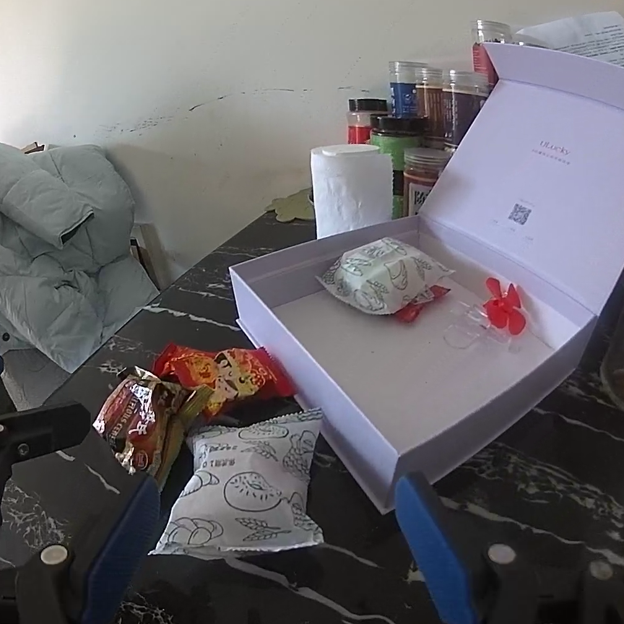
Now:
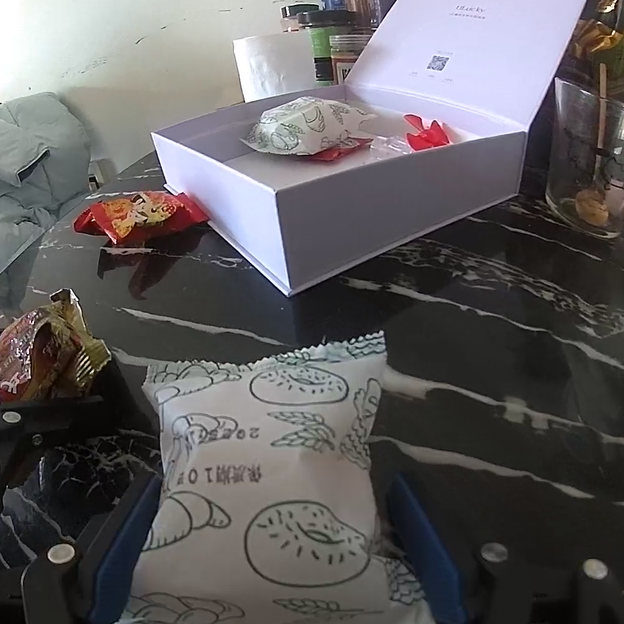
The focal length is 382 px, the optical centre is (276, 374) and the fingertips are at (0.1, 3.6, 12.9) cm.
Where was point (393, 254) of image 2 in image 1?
[470, 464]
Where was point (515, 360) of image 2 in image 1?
[554, 576]
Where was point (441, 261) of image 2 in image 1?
[510, 471]
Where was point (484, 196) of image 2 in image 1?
[550, 385]
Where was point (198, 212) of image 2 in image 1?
[283, 382]
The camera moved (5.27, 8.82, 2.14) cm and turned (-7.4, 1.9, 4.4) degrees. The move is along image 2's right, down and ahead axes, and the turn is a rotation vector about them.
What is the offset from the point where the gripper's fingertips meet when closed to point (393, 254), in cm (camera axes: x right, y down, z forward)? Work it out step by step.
Match in image 1: (470, 464)
Lens distortion: too large to triangulate
Depth by eye: about 20.5 cm
Right of the camera: about 6.8 cm
Down from the camera: about -6.9 cm
From the fingertips = (right, down, depth) - fingertips = (6.8, -6.9, 20.5) - (0.1, 3.6, 12.9) = (6.7, -10.5, 7.6) cm
Between the fingers? no
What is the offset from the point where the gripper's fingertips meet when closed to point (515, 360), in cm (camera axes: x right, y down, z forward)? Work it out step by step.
Match in image 1: (554, 576)
Lens distortion: too large to triangulate
Depth by eye: about 14.8 cm
Right of the camera: about 10.8 cm
Down from the camera: about -0.6 cm
From the fingertips = (right, down, depth) - fingertips = (10.8, -0.6, 14.8) - (0.1, 3.6, 12.9) = (10.7, -4.2, 1.9) cm
Between the fingers? no
